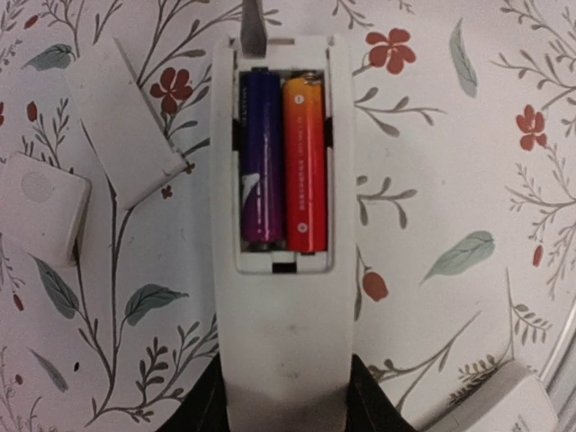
Compare the depth of point column 250, row 70 and point column 31, row 266. Which is farther? Answer in a sentence.
Out of point column 250, row 70 and point column 31, row 266, the one further from the camera is point column 31, row 266.

Guess how far point column 328, row 113 is from the lens. Answer in a sentence.
From the viewpoint of this photo, point column 328, row 113 is 7.3 cm away.

Point column 265, row 329 — depth? Answer in a sentence.
The estimated depth of point column 265, row 329 from the camera is 7.4 cm.

what's the real distance point column 218, row 103 to point column 31, row 266
Answer in a sentence.
The estimated distance from point column 31, row 266 to point column 218, row 103 is 10.4 cm.

From the camera, how far is point column 246, row 103? Answer in a sentence.
The estimated depth of point column 246, row 103 from the camera is 7.2 cm.

